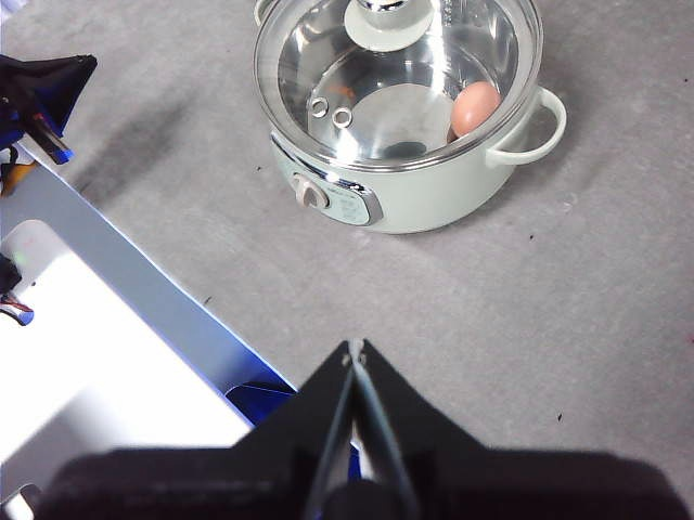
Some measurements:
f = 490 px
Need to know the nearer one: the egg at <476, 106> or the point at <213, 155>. The egg at <476, 106>, by the look of it.
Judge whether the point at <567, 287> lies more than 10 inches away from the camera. yes
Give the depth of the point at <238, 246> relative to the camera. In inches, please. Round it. Looks like 20 inches.
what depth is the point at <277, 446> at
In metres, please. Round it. It's about 0.08 metres away.
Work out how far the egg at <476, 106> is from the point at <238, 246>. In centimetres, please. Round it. Close to 27 centimetres.
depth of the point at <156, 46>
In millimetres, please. 639 millimetres, roughly.
